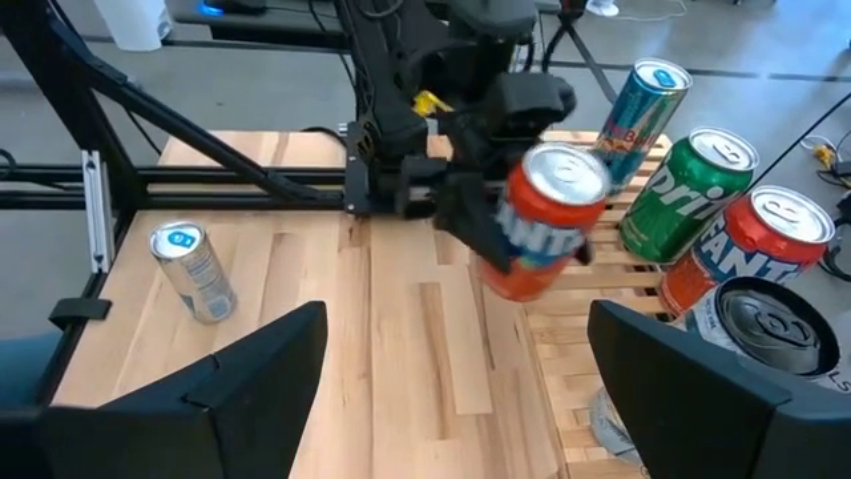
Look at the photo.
Query: Suppose the lid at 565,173 leans over sideways onto the green sprite can at 701,177. Which side of the lid should be propped, right or left, camera's view? Format: JSON
Result: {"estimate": "right"}
Query: Using clock directions with 12 straight ahead, is the lid nearer 9 o'clock or 3 o'clock for someone in front of the camera facing it? Format: JSON
Result: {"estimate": "9 o'clock"}
Query: If paper is unrolled rightward across the image from beyond both, which of the green sprite can at 701,177 or the red fanta can at 551,206 vanishes under it second? Format: JSON
Result: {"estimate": "the green sprite can"}
